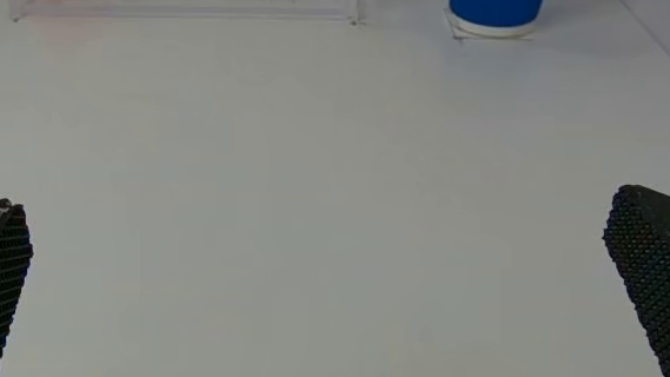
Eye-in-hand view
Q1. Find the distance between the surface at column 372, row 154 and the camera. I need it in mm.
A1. 399 mm

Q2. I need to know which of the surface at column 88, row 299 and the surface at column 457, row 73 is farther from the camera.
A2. the surface at column 457, row 73

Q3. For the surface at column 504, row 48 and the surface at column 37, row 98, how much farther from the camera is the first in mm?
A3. 85 mm

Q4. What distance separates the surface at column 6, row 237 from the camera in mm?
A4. 113 mm

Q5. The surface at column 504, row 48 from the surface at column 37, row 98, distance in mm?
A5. 291 mm

